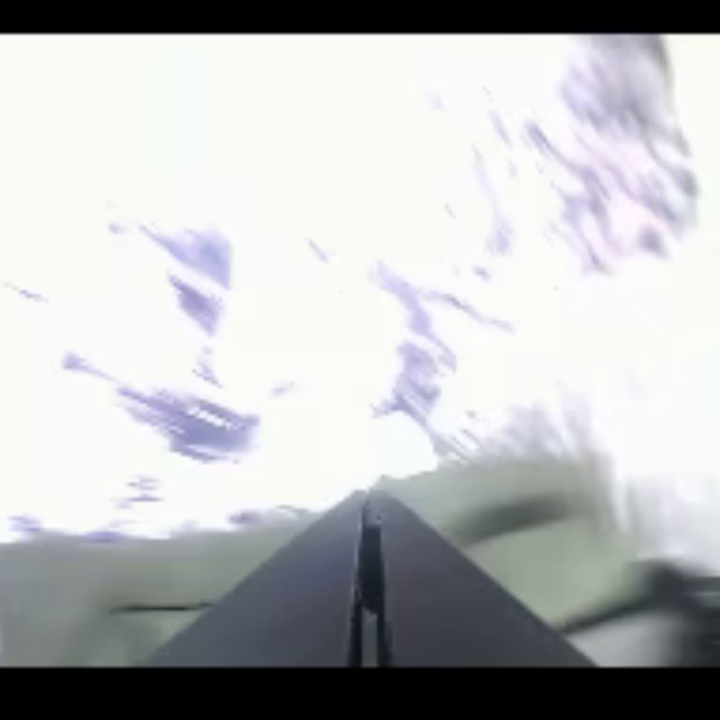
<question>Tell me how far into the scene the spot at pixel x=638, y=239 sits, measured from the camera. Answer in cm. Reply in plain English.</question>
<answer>The spot at pixel x=638, y=239 is at a depth of 85.7 centimeters.</answer>
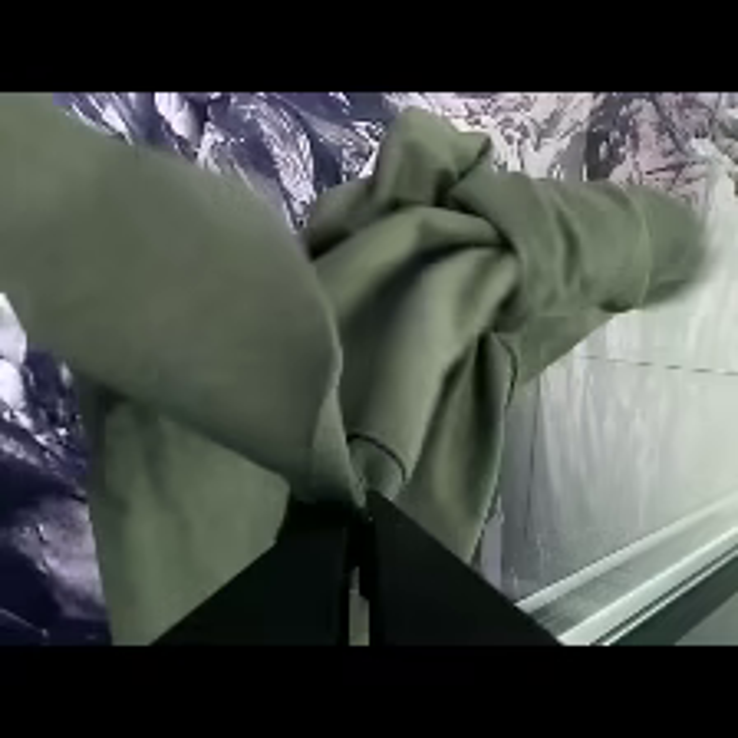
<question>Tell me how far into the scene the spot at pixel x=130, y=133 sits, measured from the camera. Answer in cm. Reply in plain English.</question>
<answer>The spot at pixel x=130, y=133 is at a depth of 28.6 centimeters.</answer>
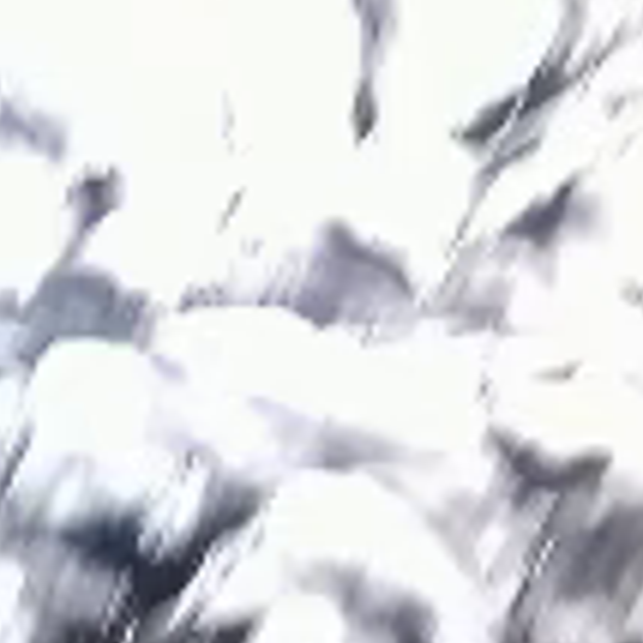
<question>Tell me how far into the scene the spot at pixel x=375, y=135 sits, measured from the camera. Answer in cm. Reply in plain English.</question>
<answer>The spot at pixel x=375, y=135 is at a depth of 34.1 centimeters.</answer>
